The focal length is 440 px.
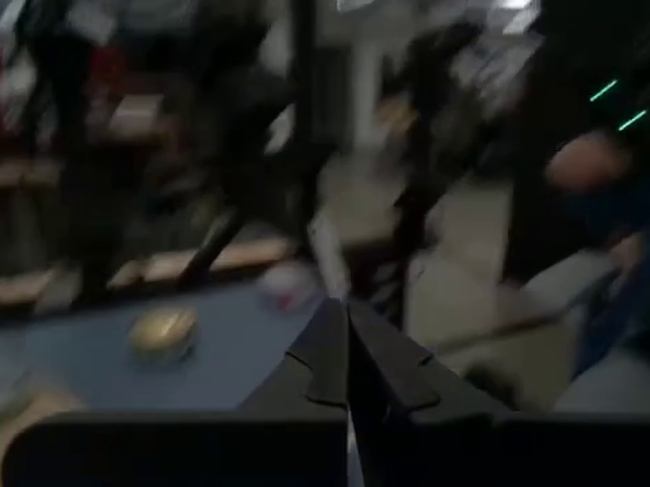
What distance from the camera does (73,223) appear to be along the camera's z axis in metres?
0.62

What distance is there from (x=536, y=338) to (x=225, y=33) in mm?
2233

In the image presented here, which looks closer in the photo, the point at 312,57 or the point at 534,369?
the point at 312,57

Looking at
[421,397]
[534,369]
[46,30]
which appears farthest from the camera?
[534,369]

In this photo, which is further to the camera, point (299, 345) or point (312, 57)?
point (312, 57)

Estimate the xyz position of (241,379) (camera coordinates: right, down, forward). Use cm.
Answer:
(-10.1, 16.5, 52.6)

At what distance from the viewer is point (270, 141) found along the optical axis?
396mm

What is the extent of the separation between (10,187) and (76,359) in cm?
298.1

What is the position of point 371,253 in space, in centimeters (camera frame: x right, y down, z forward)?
(9.4, 2.1, 89.5)

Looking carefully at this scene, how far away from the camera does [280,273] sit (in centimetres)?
72.7

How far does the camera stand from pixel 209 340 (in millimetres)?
611

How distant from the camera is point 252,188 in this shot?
0.37 meters

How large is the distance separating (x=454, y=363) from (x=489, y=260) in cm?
150.8

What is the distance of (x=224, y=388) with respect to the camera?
509 mm

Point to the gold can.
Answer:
(163,329)

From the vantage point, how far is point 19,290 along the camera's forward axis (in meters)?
0.74

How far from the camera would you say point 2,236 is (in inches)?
113.71

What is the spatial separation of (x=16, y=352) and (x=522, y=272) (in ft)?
8.38
